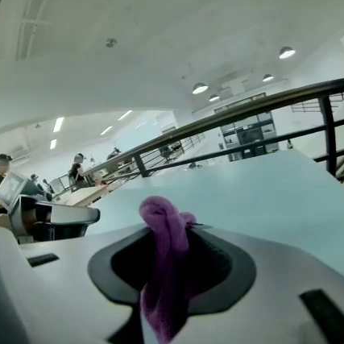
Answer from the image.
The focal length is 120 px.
> Verify: point [164, 94] has smaller depth from the camera than point [249, 180].
No
> the depth at point [181, 180] in metres?
0.67 m
> How much distance separates the camera from point [93, 91] in metres?
2.10 m
> What's the z-distance of point [167, 74] from the camera in metres?
3.57 m
> between point [187, 50] and point [177, 65] which is further from camera
Point [177, 65]
> Quick check: how far is point [181, 180] from point [93, 91] in metres?
2.93 m
> Can you estimate how far point [249, 180] is from point [164, 94] in metres?
4.70 m
